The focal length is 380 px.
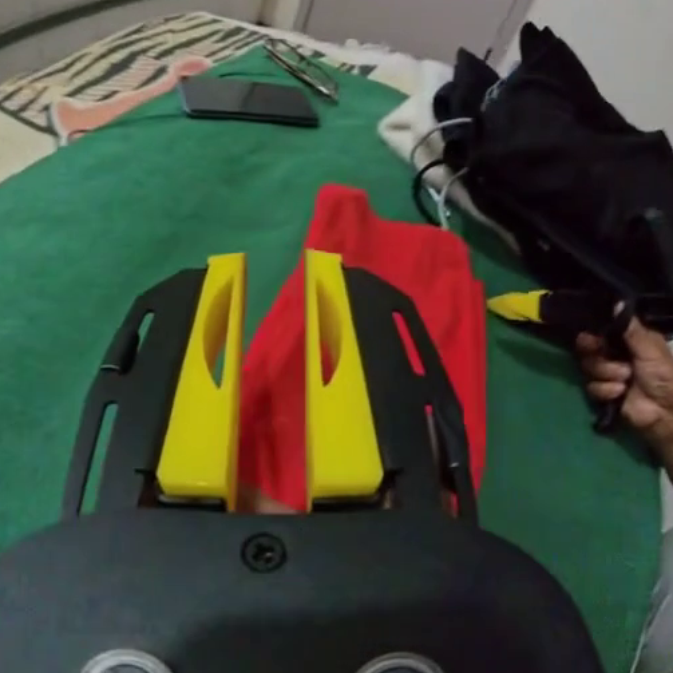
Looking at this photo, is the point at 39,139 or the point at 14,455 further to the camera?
the point at 39,139

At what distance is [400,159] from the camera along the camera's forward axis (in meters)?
0.43

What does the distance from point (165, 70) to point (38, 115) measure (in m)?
0.20

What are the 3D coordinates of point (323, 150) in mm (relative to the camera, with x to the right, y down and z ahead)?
(-11, -210, 396)

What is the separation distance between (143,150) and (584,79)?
20.76 inches

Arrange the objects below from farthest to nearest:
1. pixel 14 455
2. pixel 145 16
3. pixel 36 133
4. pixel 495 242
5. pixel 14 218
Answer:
pixel 145 16
pixel 495 242
pixel 36 133
pixel 14 218
pixel 14 455

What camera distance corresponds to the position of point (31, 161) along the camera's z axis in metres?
0.25

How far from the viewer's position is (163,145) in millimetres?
308

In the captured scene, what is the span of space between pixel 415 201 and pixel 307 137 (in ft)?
0.49

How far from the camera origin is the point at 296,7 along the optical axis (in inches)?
60.08

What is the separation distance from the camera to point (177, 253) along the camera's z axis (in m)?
0.27

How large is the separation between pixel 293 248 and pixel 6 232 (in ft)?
0.78

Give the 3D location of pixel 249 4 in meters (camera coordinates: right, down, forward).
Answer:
(-0.395, -1.689, 1.407)

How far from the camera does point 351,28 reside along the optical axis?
1597 millimetres

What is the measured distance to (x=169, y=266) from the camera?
258 millimetres

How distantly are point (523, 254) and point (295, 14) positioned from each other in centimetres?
204.3

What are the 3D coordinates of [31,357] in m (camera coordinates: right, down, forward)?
(-0.188, 0.022, 0.188)

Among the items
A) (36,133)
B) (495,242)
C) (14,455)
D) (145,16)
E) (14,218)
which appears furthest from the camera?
(145,16)

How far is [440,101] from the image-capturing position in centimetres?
38.1

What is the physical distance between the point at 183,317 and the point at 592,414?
1.300 ft

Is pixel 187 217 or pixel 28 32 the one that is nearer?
pixel 187 217

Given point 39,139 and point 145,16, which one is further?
point 145,16

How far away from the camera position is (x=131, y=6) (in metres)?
0.78
